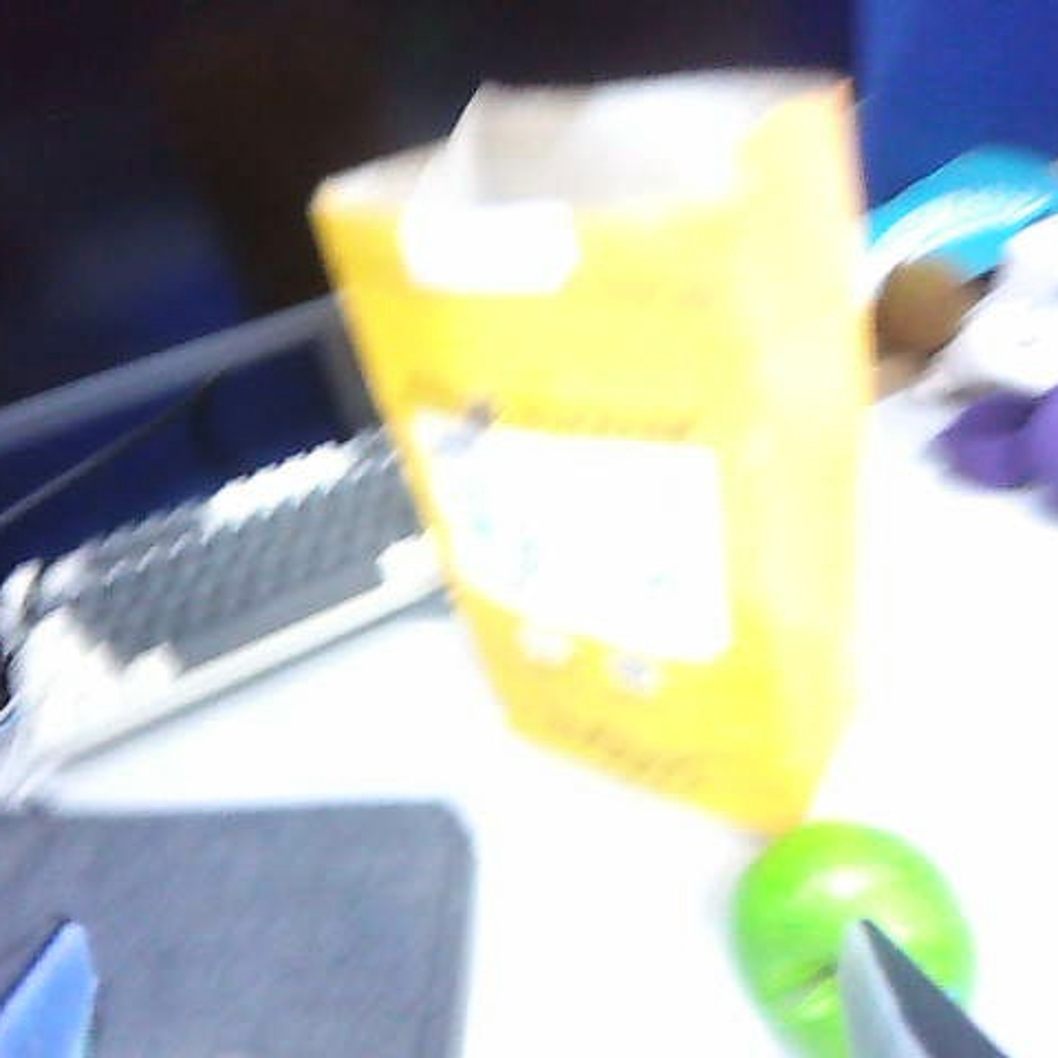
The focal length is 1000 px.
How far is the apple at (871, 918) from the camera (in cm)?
32.6
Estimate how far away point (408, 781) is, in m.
0.481
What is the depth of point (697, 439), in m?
0.305
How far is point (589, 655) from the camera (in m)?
0.399
